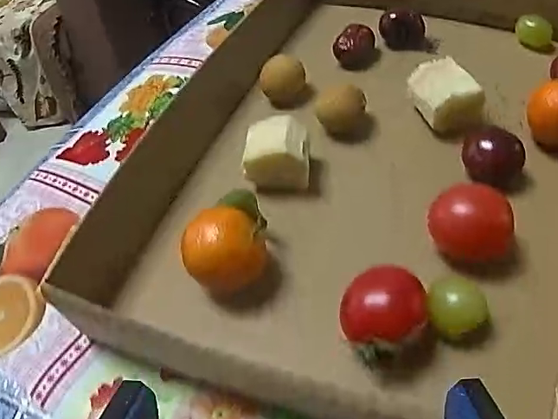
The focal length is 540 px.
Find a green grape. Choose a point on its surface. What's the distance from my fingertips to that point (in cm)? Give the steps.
Where the fingertips would meet: pixel (299, 388), depth ≈ 13.1 cm
Green grape: pixel (458, 308), depth ≈ 18.6 cm
Ahead = object depth - fingertip depth = 18.6 - 13.1 = 5.5 cm
Right of the fingertips ≈ 5.7 cm
Down from the fingertips ≈ -1.4 cm
Total distance = √(ahead² + right² + down²) = √(5.5² + 5.7² + (-1.4)²) = 8.0 cm
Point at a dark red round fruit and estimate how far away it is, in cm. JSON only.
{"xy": [491, 151], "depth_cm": 22.8}
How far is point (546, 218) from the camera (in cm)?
22.7
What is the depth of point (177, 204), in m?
0.26
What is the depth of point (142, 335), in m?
0.18
